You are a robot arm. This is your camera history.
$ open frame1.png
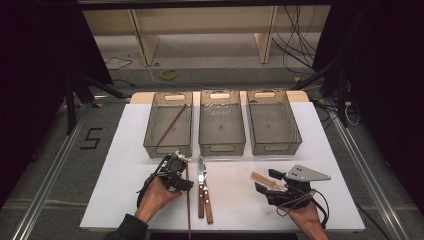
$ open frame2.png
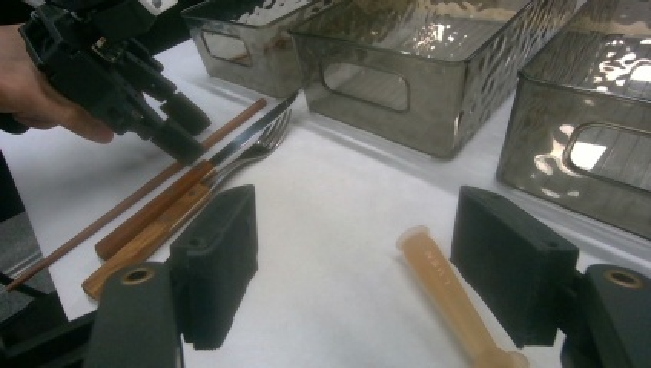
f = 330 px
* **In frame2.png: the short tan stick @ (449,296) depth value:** 0.16 m
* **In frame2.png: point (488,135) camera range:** 0.26 m
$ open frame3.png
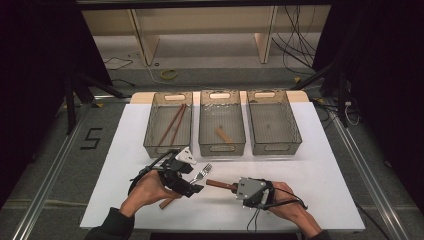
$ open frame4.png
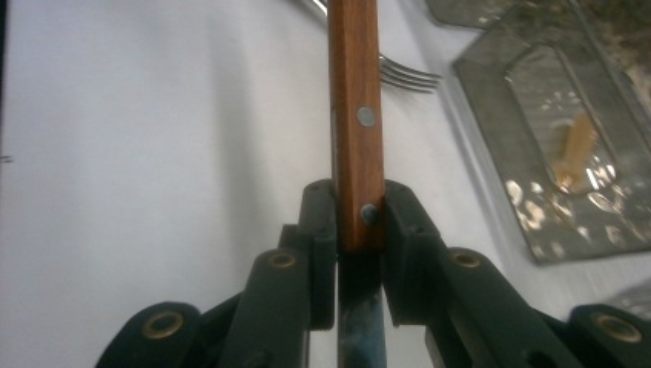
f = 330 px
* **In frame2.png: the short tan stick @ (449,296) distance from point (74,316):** 0.22 m
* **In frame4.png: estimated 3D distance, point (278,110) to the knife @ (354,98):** 0.09 m
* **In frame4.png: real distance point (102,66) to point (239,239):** 0.09 m
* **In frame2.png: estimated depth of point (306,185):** 0.25 m
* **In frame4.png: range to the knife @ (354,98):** 0.09 m
